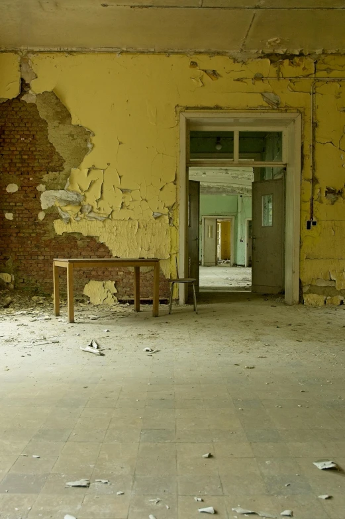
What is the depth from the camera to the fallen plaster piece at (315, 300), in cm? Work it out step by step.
Opposite edges: (303, 298), (325, 301)
Actual size across the line of sight ≈ 33.3 cm
Apparent size = √((325 − 303)² + (301 − 298)²) = 22 px
Focal length ≈ 410 px
Distance = focal length × actual size / apparent size = 410 × 33.3 / 22 = 620.6 cm
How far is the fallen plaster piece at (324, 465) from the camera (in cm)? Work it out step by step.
Opposite edges: (314, 466), (337, 464)
Actual size across the line of sight ≈ 9.1 cm
Apparent size = √((337 − 314)² + (466 − 464)²) = 23 px
Distance = focal length × actual size / apparent size = 410 × 9.1 / 23 = 162.2 cm
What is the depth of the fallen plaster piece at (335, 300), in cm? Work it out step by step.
Opposite edges: (325, 302), (344, 300)
Actual size across the line of sight ≈ 28.9 cm
Apparent size = √((344 − 325)² + (302 − 300)²) = 19 px
Distance = focal length × actual size / apparent size = 410 × 28.9 / 19 = 623.6 cm
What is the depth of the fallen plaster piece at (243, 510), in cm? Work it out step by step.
Opposite edges: (232, 508), (256, 514)
Actual size across the line of sight ≈ 8.7 cm
Apparent size = √((256 − 232)² + (514 − 508)²) = 25 px
Distance = focal length × actual size / apparent size = 410 × 8.7 / 25 = 142.7 cm
